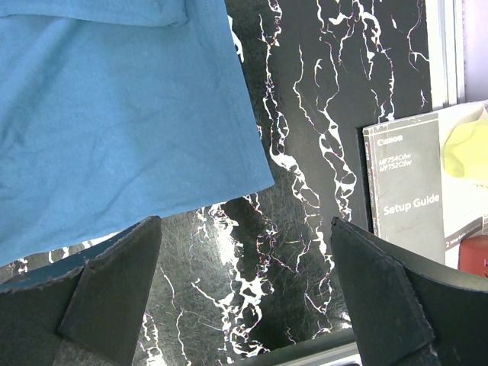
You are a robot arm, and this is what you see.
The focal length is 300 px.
(1) from the fingertips, is the blue cloth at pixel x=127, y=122 under 30 cm away
Options: Yes | No
Solution: Yes
